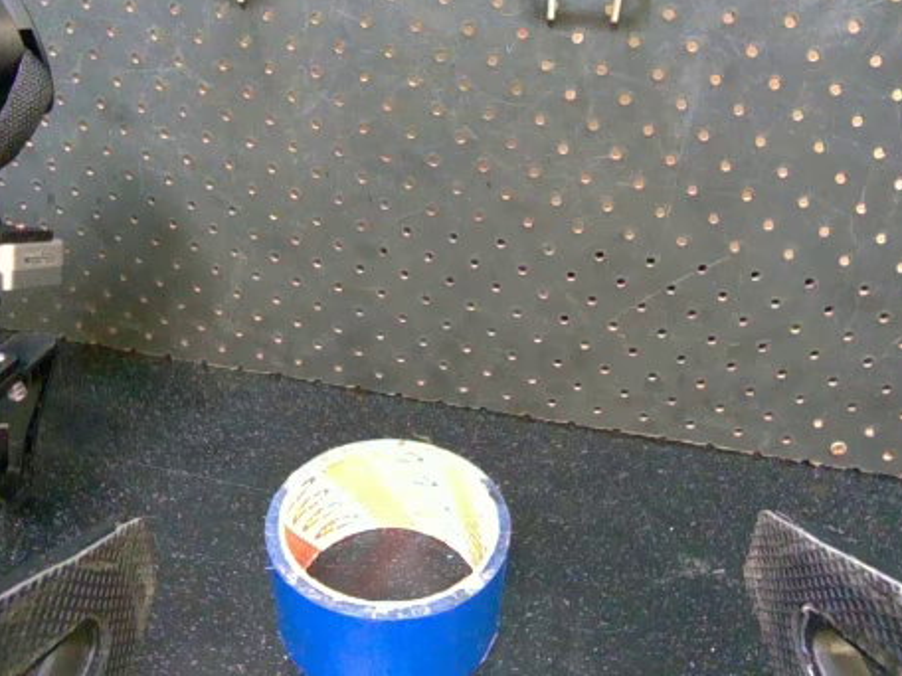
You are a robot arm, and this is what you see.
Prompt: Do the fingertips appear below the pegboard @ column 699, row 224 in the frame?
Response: yes

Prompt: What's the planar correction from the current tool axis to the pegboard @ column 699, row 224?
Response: right by 0.117 m and down by 0.032 m

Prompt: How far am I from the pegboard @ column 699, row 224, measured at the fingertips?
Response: 0.261 m

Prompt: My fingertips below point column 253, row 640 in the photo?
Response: no

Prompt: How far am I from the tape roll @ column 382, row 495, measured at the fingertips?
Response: 0.195 m

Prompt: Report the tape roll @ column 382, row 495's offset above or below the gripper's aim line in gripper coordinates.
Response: down by 0.128 m

